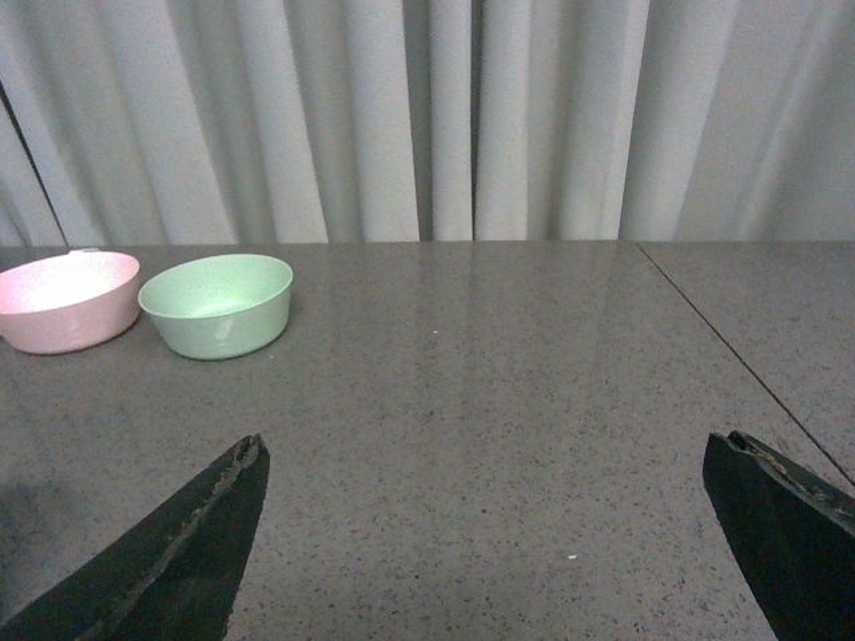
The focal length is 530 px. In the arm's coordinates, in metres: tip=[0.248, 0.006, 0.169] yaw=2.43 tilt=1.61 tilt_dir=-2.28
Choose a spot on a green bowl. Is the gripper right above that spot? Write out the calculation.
Green bowl: pixel (245, 310)
Spot straight below the gripper: below the image
Error right in the image ≈ -0.148 m
Error up in the image ≈ 0.273 m
Image right, in the arm's axes = (cos(yaw), sin(yaw)) = (cos(2.43), sin(2.43)) = (-0.757, 0.653)
Image up, in the arm's axes = (-sin(yaw), cos(yaw)) = (-0.653, -0.757)
Move = error right × image right + error up × image up = -0.148 × (-0.757, 0.653) + 0.273 × (-0.653, -0.757) = (-0.066, -0.303) m
Goal = tip + move = (0.248, 0.006) + (-0.066, -0.303) = (0.182, -0.297) m
Distance to move = √((-0.066)² + (-0.303)²) = 0.310 m
Lined up (within 0.02 m)? 0.310 ≥ 0.02, so no
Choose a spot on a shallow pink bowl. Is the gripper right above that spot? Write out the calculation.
Shallow pink bowl: pixel (70, 314)
Spot straight below the gripper: below the image
Error right in the image ≈ -0.288 m
Error up in the image ≈ 0.281 m
Image right, in the arm's axes = (cos(yaw), sin(yaw)) = (cos(2.43), sin(2.43)) = (-0.757, 0.653)
Image up, in the arm's axes = (-sin(yaw), cos(yaw)) = (-0.653, -0.757)
Move = error right × image right + error up × image up = -0.288 × (-0.757, 0.653) + 0.281 × (-0.653, -0.757) = (0.035, -0.401) m
Goal = tip + move = (0.248, 0.006) + (0.035, -0.401) = (0.283, -0.395) m
Distance to move = √(0.035² + (-0.401)²) = 0.403 m
Lined up (within 0.02 m)? 0.403 ≥ 0.02, so no
